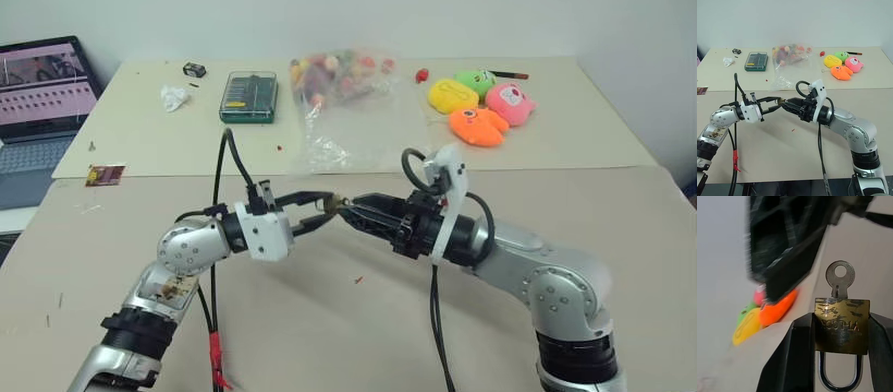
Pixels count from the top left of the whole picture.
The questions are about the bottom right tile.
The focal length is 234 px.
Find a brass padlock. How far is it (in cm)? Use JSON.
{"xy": [842, 328], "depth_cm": 9.4}
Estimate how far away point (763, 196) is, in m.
0.073
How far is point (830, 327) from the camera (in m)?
0.096
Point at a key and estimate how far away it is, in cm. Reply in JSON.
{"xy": [840, 279], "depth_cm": 9.9}
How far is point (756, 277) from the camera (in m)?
0.075
